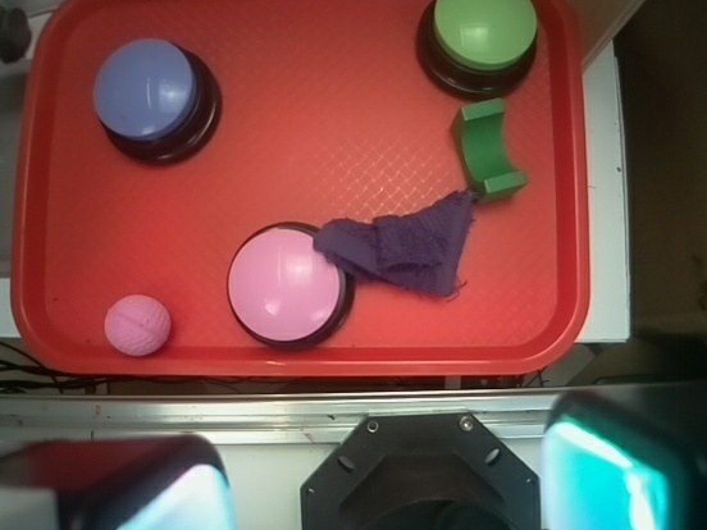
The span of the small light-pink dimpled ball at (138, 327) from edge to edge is 41 millimetres.
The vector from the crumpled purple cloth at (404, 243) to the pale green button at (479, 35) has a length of 146 millimetres.
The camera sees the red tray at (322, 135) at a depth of 288 millimetres.
